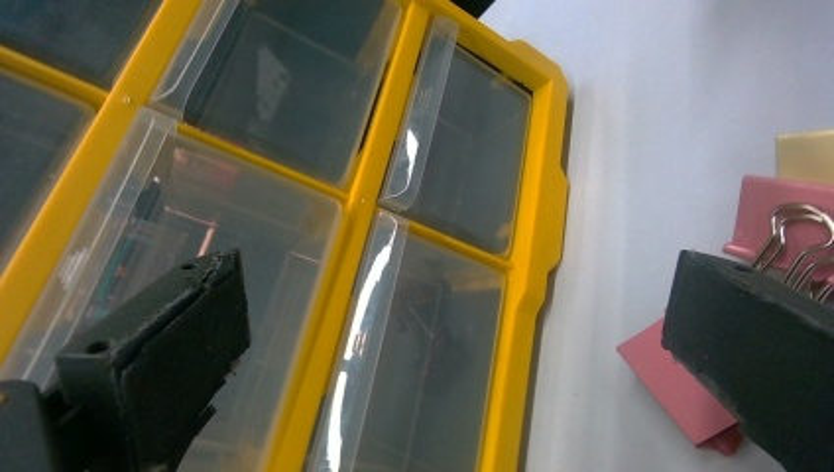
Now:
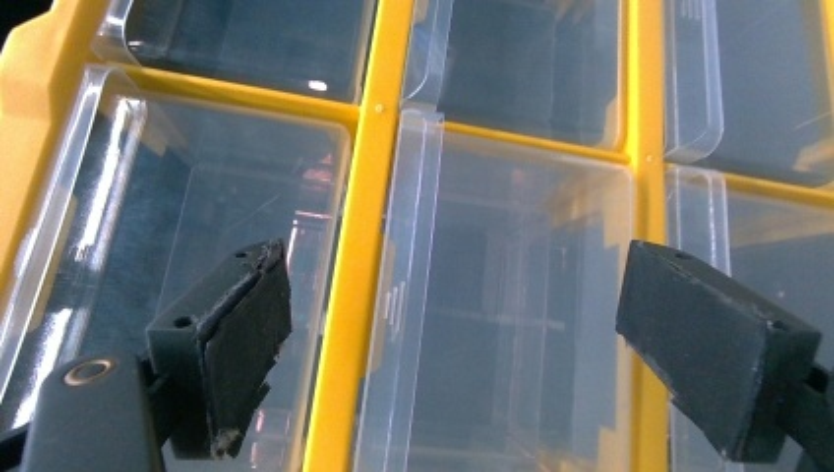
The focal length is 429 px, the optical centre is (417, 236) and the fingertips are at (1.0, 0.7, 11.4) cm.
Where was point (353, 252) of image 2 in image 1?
[51, 218]
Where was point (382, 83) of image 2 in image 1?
[137, 79]
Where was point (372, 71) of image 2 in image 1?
[130, 66]
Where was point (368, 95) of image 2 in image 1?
[119, 85]
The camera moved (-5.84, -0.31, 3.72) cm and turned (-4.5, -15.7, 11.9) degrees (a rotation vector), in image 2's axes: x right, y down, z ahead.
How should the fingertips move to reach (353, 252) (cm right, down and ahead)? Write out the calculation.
Match in image 1: (51, 218)
Lens distortion: small
Without the rotation = (51, 218) rotated by (4.5, 15.7, -11.9) degrees = (219, 243)
Disparity in x = 219 - 353 = -134 px
Pixels from centre = 219 - 417 = -198 px
Depth = (focal length * move right - pixels from centre * move ahead) / disparity = (429 * (-5.84) - (-198) * 3.72) / (-134) = (-2505.36 - (-736.56)) / (-134) = -1768.8 / (-134) = 13.2 cm
Right of the camera = (x - centre x) * depth / focal length = (353 - 417) * 13.2 / 429 = -2.0 cm
Down from the camera = (y - centre y) * depth / focal length = (252 - 236) * 13.2 / 429 = 0.5 cm
Offset = (right, down, depth) - fingertips = (-2.0, 0.5, 13.2) - (1.0, 0.7, 11.4) = (-3.0, -0.2, 1.8) cm
Between the fingers? no
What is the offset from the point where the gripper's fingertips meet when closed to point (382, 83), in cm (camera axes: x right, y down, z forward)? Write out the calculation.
Match in image 1: (137, 79)
Lens distortion: small
Without the rotation = (137, 79) rotated by (4.5, 15.7, -11.9) degrees = (252, 107)
Disparity in x = 252 - 382 = -130 px
Pixels from centre = 252 - 417 = -165 px
Depth = (focal length * move right - pixels from centre * move ahead) / disparity = (429 * (-5.84) - (-165) * 3.72) / (-130) = (-2505.36 - (-613.8)) / (-130) = -1891.56 / (-130) = 14.6 cm
Right of the camera = (x - centre x) * depth / focal length = (382 - 417) * 14.6 / 429 = -1.2 cm
Down from the camera = (y - centre y) * depth / focal length = (83 - 236) * 14.6 / 429 = -5.2 cm
Offset = (right, down, depth) - fingertips = (-1.2, -5.2, 14.6) - (1.0, 0.7, 11.4) = (-2.2, -5.9, 3.2) cm
Between the fingers? no
